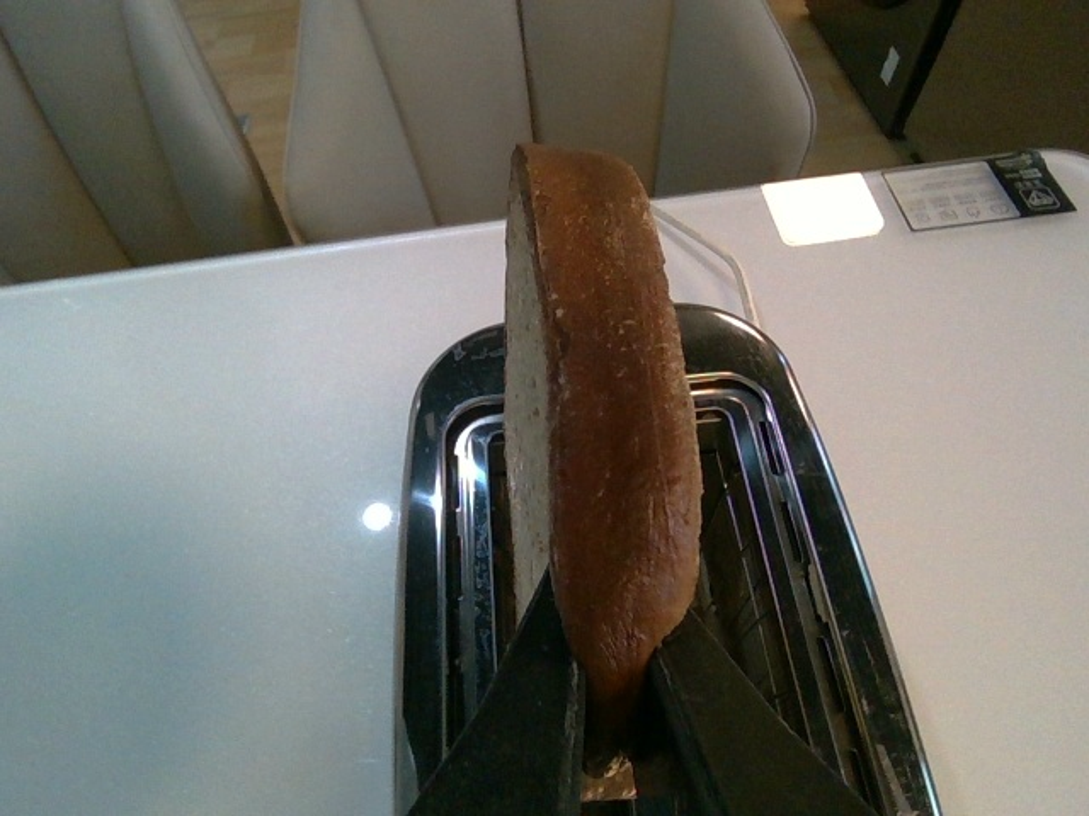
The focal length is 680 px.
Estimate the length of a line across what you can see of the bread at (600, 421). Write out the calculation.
Actual span ≈ 8.8 cm
Endpoints: (585, 152), (621, 775)
Apparent span = √((621 - 585)² + (775 - 152)²) = 624 px
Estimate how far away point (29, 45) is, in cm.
63.2
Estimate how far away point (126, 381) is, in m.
0.515
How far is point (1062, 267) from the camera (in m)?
0.512
